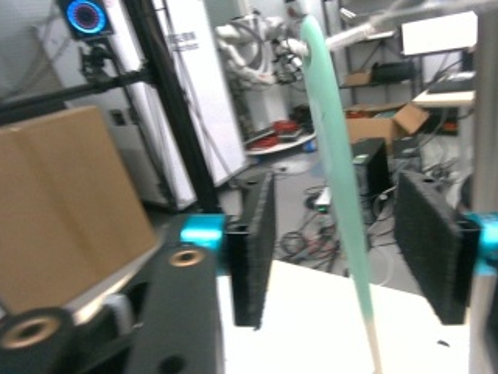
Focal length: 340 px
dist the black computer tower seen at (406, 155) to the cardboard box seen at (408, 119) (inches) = 37.1
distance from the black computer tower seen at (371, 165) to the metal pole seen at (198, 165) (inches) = 34.0
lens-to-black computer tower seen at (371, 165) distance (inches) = 69.6
